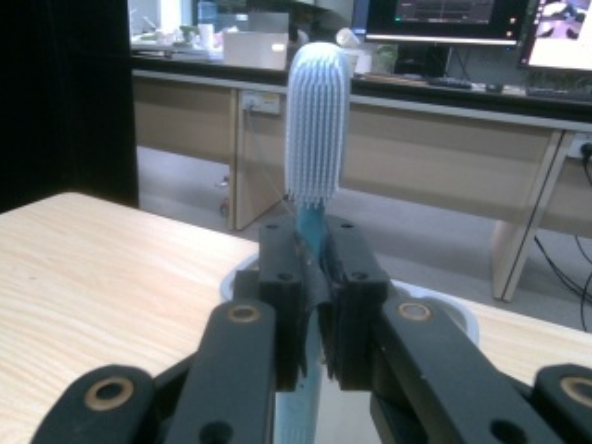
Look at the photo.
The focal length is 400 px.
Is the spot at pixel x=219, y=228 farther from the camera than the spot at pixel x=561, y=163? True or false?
True.

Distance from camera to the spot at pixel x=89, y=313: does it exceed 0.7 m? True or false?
False.

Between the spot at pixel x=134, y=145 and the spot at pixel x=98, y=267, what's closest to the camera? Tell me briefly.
The spot at pixel x=98, y=267.

